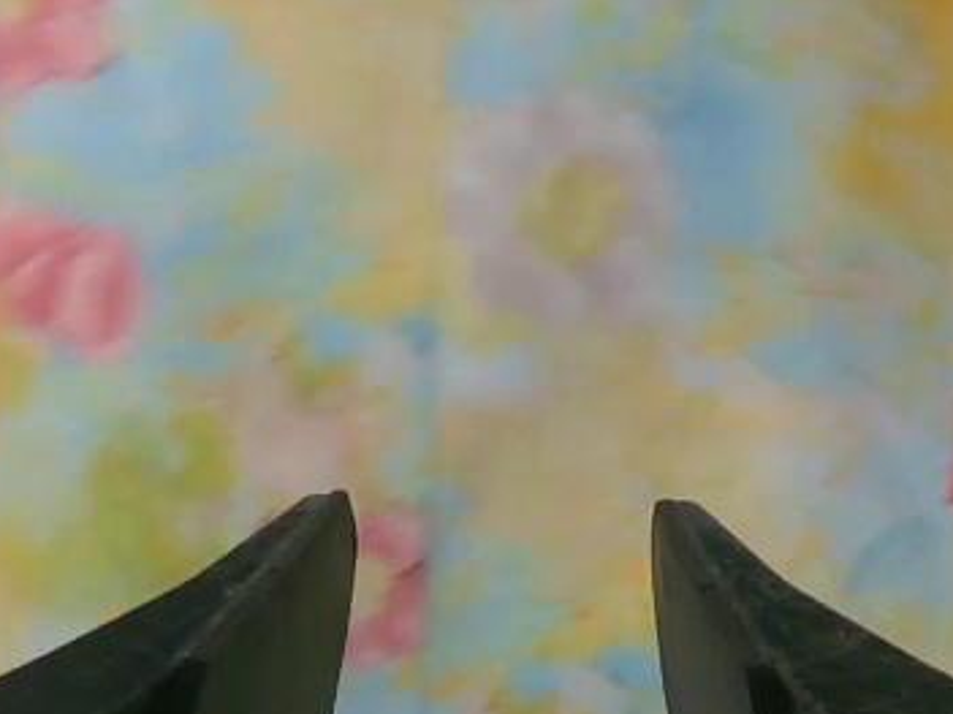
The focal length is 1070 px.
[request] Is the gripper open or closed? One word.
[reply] Open
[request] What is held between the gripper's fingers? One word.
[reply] Nothing
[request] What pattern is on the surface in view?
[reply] It has a blurry, multicoloured floral pattern in soft blue, yellow, pink and white.
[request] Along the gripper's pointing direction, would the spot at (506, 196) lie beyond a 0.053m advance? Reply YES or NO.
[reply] YES
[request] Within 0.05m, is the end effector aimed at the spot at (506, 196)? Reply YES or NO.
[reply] YES
